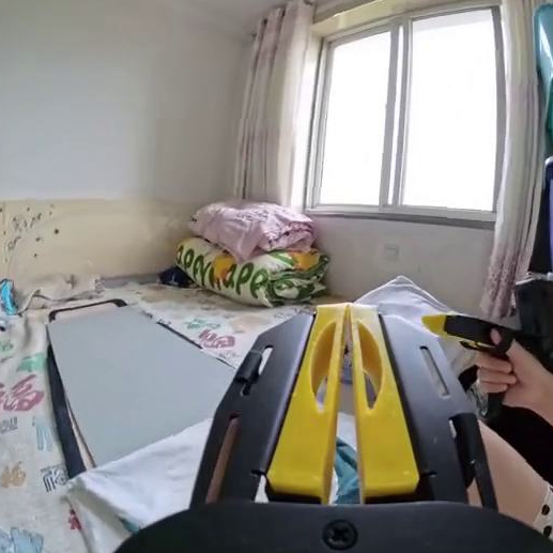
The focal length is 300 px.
Guess how far point (521, 210) is from the lens. It's 1.42 meters away.
At what distance from the camera does point (543, 216) appear? Approximately 1.25 meters.
Please tell me whether point (194, 390) or point (125, 319) is farther from the camera. The farther one is point (125, 319).
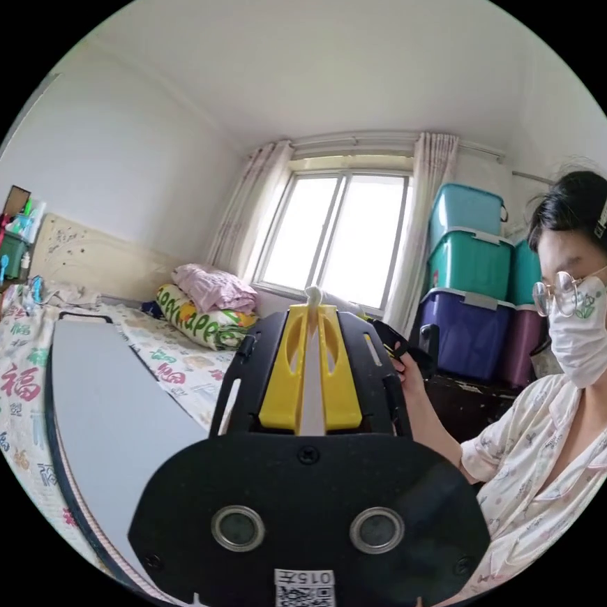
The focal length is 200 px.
Guess how far point (287, 256) is from the lens. It's 3.13 meters away.
At what distance from the camera does point (199, 162) appear? Approximately 2.73 meters.
Please tell me whether point (402, 178) or point (306, 194) is farther from the camera. The farther one is point (306, 194).
